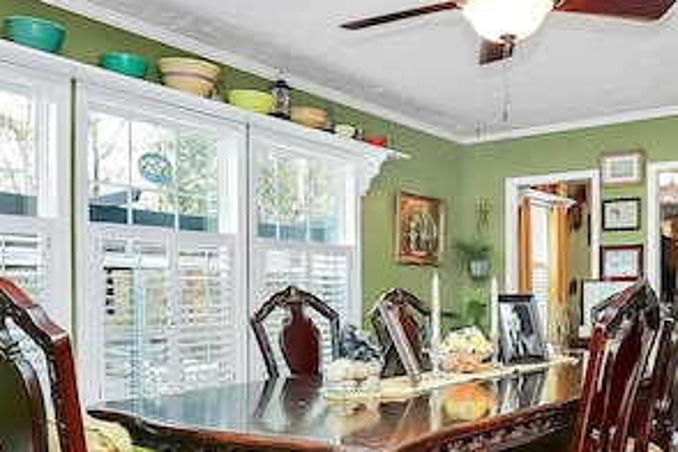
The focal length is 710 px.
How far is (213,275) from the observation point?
401cm

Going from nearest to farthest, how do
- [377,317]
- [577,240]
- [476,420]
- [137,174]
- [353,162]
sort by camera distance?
[476,420] < [377,317] < [137,174] < [353,162] < [577,240]

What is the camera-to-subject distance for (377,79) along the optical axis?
4.70 m

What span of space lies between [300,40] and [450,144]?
2.44 m

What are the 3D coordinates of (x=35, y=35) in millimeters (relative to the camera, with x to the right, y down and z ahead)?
(-1256, -780, 3213)

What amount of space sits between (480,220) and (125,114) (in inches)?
132

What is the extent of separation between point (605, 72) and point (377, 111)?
1.69 meters

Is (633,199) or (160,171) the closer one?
(160,171)

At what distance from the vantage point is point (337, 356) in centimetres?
276

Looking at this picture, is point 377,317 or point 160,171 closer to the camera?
point 377,317

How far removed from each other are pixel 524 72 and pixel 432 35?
828 millimetres

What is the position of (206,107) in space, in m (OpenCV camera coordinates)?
(-0.68, -0.60, 3.88)

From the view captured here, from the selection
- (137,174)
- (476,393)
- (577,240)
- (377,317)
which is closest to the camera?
(476,393)

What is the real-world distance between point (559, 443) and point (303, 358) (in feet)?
3.97

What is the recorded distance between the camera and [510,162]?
19.7 ft

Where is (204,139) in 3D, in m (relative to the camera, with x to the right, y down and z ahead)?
(-0.74, -0.47, 4.16)

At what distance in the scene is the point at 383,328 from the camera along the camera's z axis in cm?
274

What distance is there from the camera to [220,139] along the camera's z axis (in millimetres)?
4214

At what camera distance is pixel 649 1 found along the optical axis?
237cm

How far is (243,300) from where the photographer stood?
13.6ft

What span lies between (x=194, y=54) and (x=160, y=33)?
25cm

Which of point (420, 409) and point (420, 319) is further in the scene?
point (420, 319)

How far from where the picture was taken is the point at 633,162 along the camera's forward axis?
5.23 m
